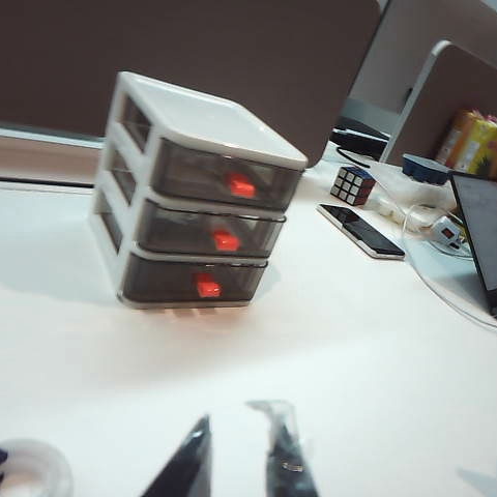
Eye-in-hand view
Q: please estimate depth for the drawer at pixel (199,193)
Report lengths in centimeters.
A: It's about 38.3 cm away.
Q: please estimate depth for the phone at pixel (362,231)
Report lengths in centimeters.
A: It's about 78.6 cm away.
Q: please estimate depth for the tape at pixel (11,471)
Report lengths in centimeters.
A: It's about 24.8 cm away.
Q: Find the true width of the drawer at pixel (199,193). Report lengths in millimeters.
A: Approximately 39 mm.
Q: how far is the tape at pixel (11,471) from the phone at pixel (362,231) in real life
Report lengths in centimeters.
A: About 61.9 cm.
